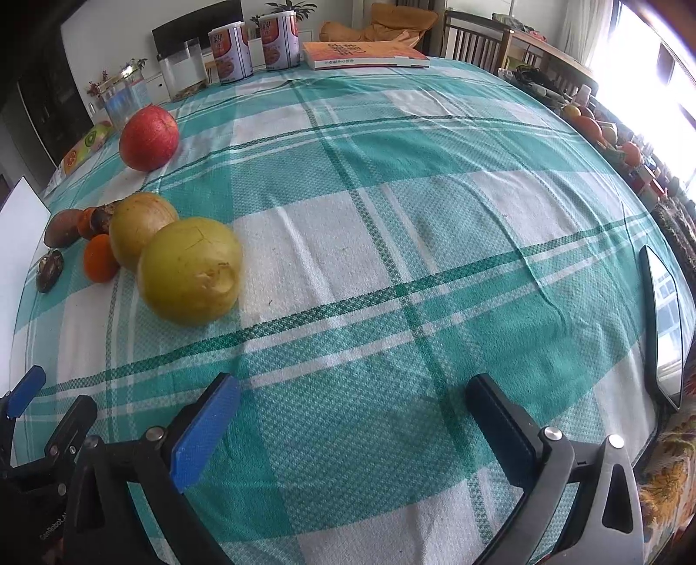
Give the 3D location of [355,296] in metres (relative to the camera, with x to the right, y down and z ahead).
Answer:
(0.001, -0.001, 0.129)

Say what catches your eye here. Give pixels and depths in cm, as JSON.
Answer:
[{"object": "scuffed pear", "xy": [190, 270], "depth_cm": 9.1}]

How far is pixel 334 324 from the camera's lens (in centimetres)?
12.2

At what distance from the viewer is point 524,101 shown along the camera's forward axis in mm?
293

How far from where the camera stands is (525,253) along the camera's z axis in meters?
0.14

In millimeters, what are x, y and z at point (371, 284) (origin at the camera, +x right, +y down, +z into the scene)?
(10, -7, 132)

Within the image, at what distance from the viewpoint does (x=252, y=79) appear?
309 mm

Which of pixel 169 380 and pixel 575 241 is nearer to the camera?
pixel 169 380

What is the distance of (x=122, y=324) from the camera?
0.391 ft

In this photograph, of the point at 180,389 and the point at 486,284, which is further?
the point at 486,284

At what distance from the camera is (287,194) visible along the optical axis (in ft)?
0.54

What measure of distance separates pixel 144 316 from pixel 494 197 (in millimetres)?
243

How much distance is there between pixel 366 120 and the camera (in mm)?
211

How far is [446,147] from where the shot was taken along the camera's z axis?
19.2 cm

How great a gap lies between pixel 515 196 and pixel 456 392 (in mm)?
155

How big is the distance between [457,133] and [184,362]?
28.1cm

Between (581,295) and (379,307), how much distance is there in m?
0.14
